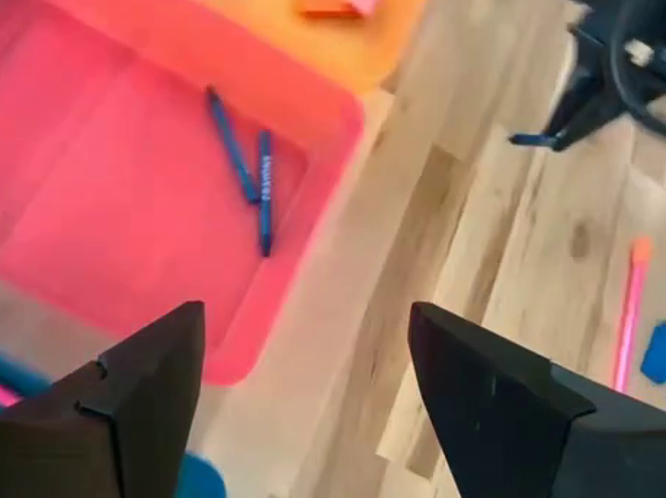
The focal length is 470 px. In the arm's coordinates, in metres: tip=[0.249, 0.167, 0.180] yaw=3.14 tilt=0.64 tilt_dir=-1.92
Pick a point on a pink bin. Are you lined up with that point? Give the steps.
Pink bin: at (26, 144)
Going straight down, the gripper lands at: (215, 350)
Error right in the image ≈ -0.120 m
Error up in the image ≈ 0.124 m
Image right, in the arm's axes = (cos(yaw), sin(yaw)) = (cos(3.14), sin(3.14)) = (-1.000, 0.002)
Image up, in the arm's axes = (-sin(yaw), cos(yaw)) = (-0.002, -1.000)
Move = error right × image right + error up × image up = -0.120 × (-1.000, 0.002) + 0.124 × (-0.002, -1.000) = (0.120, -0.124) m
Target = tip + move = (0.249, 0.167) + (0.120, -0.124) = (0.369, 0.043) m
Distance to move = √(0.120² + (-0.124)²) = 0.173 m
Lined up (within 0.02 m)? 0.173 ≥ 0.02, so no
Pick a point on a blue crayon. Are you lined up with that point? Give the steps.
Blue crayon: at (220, 115)
Going straight down, the gripper lands at: (215, 350)
Error right in the image ≈ -0.002 m
Error up in the image ≈ 0.156 m
Image right, in the arm's axes = (cos(yaw), sin(yaw)) = (cos(3.14), sin(3.14)) = (-1.000, 0.002)
Image up, in the arm's axes = (-sin(yaw), cos(yaw)) = (-0.002, -1.000)
Move = error right × image right + error up × image up = -0.002 × (-1.000, 0.002) + 0.156 × (-0.002, -1.000) = (0.002, -0.156) m
Target = tip + move = (0.249, 0.167) + (0.002, -0.156) = (0.251, 0.011) m
Distance to move = √(0.002² + (-0.156)²) = 0.156 m
Lined up (within 0.02 m)? 0.156 ≥ 0.02, so no
